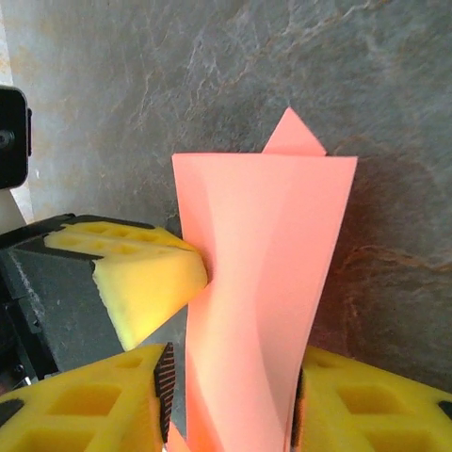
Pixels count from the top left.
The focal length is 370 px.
In the image from the wrist camera, what shift lines the gripper up on the paper seen at 263,214? (in cm) -> Right by 1.0 centimetres and up by 2.8 centimetres.
In this picture, how far from the camera is the paper seen at 263,214? (in cm) -> ~10.7 centimetres.
